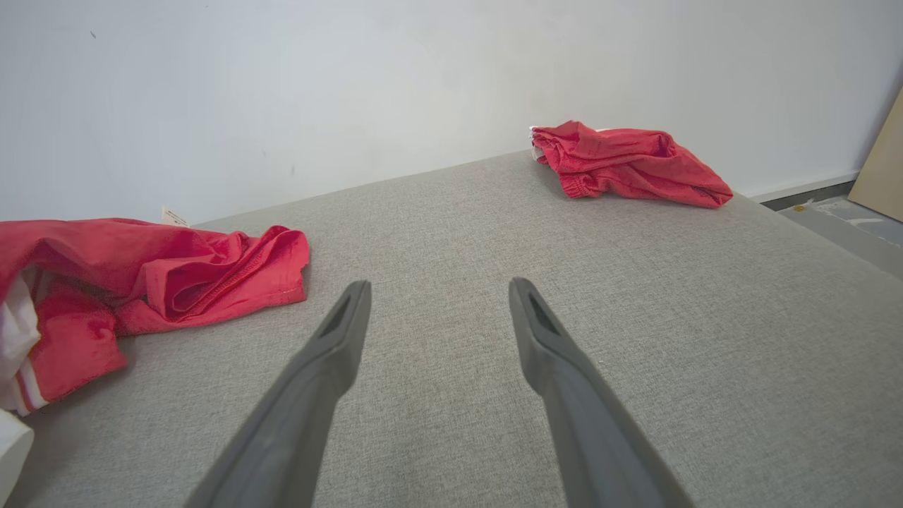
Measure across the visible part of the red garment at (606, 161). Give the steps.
Real size ≈ 14.6 cm
Edges: (540, 157), (711, 169)
Size in pixels = √((711 - 540)² + (169 - 157)²) = 171 px
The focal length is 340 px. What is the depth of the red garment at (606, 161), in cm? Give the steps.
Depth = focal length × real size / size in pixels = 340 × 14.6 / 171 = 29.0 cm
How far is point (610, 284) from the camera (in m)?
0.233
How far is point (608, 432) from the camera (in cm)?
6.4
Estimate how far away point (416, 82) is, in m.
0.546
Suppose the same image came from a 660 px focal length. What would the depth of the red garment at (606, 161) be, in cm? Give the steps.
Depth = focal length × real size / size in pixels = 660 × 14.6 / 171 = 56.4 cm
